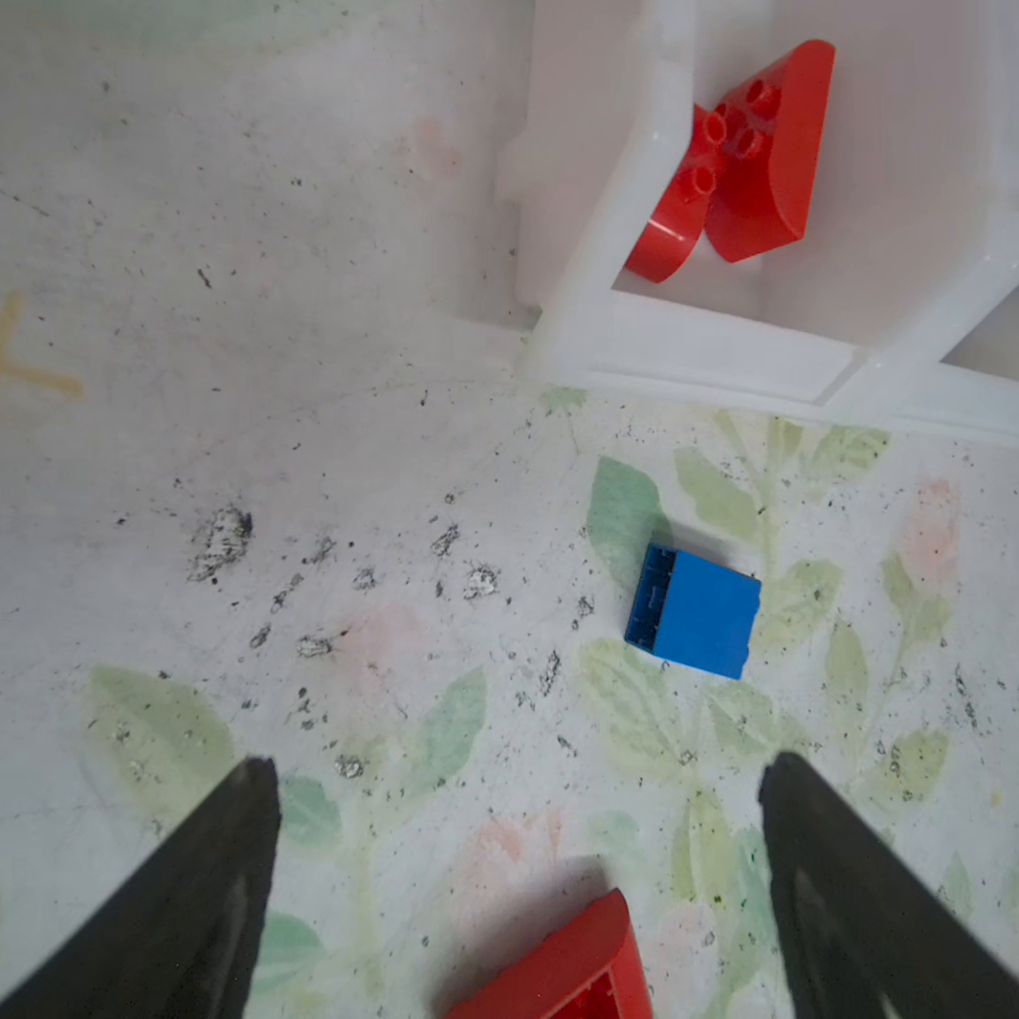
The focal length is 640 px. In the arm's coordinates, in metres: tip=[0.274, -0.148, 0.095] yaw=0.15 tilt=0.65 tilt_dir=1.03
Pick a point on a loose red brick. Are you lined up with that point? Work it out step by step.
Loose red brick: pixel (561, 963)
Where the gripper would land if lowered straight down: (391, 641)
Error right in the image ≈ 0.045 m
Error up in the image ≈ -0.086 m
Image right, in the arm's axes = (cos(yaw), sin(yaw)) = (cos(0.15), sin(0.15)) = (0.989, 0.149)
Image up, in the arm's axes = (-sin(yaw), cos(yaw)) = (-0.149, 0.989)
Move = error right · image right + error up · image up = 0.045 · (0.989, 0.149) + (-0.086) · (-0.149, 0.989) = (0.057, -0.078) m
Goal = tip + move = (0.274, -0.148) + (0.057, -0.078) = (0.331, -0.226) m
Distance to move = √(0.057² + (-0.078)²) = 0.097 m
Lined up (within 0.02 m)? 0.097 ≥ 0.02, so no
